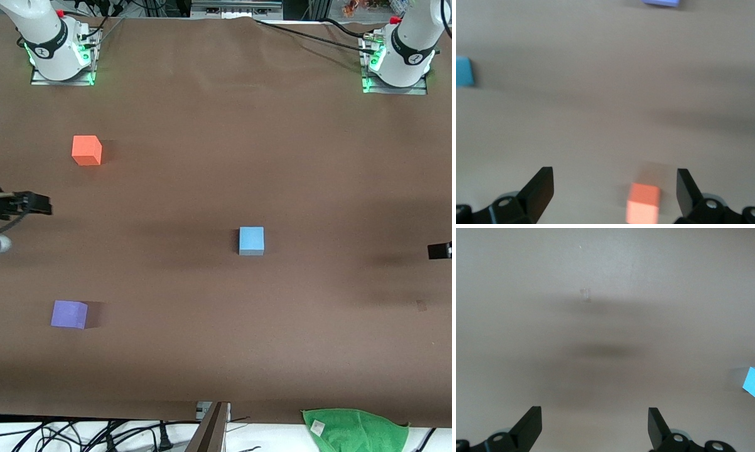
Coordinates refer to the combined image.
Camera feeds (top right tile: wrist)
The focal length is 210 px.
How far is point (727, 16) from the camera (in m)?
0.354
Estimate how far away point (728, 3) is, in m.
0.347
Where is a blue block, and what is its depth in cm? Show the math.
Location: (463, 71)
Endpoints: (465, 57), (465, 86)
Apparent span = 86 - 57 = 29 px
True span ~ 6.7 cm
Distance = focal length * true span / apparent span = 210 * 6.7 / 29 = 48.5 cm
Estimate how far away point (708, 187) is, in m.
0.465
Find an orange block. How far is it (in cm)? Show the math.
Location: (643, 203)
Endpoints: (626, 203), (658, 205)
Apparent span = sqrt((658 - 626)**2 + (205 - 203)**2) = 32 px
True span ~ 6.8 cm
Distance = focal length * true span / apparent span = 210 * 6.8 / 32 = 44.6 cm
